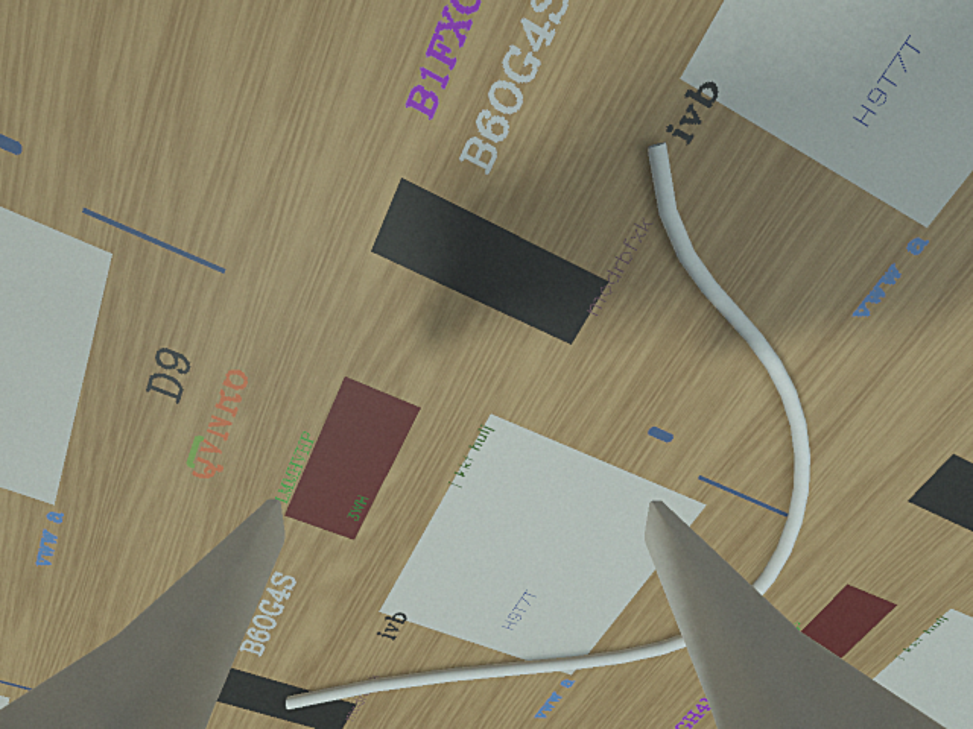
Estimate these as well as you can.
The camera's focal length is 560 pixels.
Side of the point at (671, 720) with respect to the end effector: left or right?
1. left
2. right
2

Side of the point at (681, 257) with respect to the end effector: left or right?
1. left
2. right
2

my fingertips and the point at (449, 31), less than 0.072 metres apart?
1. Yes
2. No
2

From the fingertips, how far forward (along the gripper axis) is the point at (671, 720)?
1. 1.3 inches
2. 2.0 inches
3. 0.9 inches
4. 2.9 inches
4

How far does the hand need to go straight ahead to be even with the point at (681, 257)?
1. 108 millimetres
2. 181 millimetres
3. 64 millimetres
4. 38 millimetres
3

